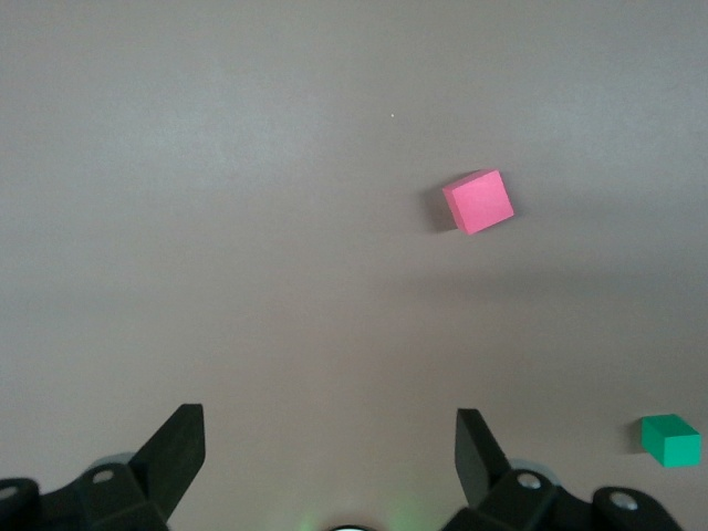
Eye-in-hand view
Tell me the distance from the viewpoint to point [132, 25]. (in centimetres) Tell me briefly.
Looks like 52.5 cm.
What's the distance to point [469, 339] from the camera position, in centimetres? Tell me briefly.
Approximately 61.2 cm.
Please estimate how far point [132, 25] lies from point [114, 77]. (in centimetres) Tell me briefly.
Roughly 6.7 cm in a straight line.
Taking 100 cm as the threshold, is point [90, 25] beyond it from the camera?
No
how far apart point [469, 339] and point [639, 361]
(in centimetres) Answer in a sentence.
I get 25.2 cm.
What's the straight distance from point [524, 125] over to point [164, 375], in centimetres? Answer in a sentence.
I'd say 61.3 cm.
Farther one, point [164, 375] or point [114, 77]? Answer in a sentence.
Point [164, 375] is the farther one.
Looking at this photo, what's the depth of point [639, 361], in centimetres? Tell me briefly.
61.6 cm.
